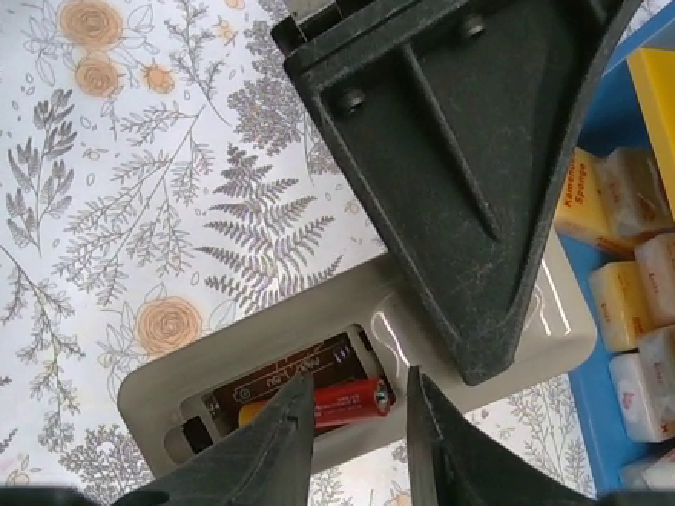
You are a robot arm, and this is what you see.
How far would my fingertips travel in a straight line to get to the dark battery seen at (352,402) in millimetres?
About 7 mm straight-line.
